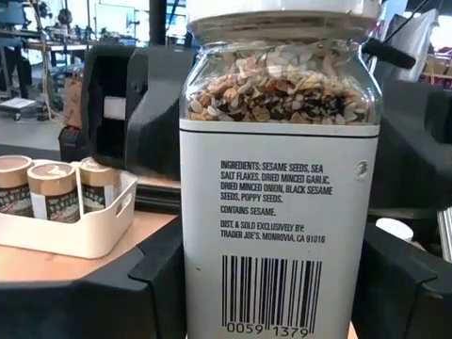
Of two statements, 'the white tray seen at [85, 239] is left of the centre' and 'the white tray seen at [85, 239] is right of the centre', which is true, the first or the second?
The first
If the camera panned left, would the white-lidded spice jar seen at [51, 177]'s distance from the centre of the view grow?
No
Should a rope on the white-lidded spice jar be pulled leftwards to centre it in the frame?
No
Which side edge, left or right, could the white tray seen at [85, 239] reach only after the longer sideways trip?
Right
